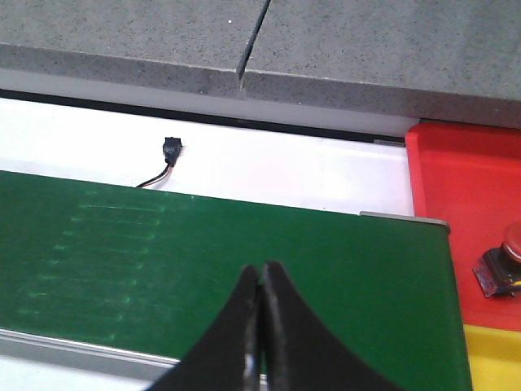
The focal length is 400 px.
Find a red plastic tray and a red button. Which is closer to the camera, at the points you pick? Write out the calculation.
Red plastic tray: at (464, 166), depth ≈ 49.4 cm
Red button: at (513, 232), depth ≈ 34.3 cm
Compare the depths: 34.3 < 49.4
Closer to the camera: red button
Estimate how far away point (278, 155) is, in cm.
51.1
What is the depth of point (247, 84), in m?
0.479
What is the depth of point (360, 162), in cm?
50.2
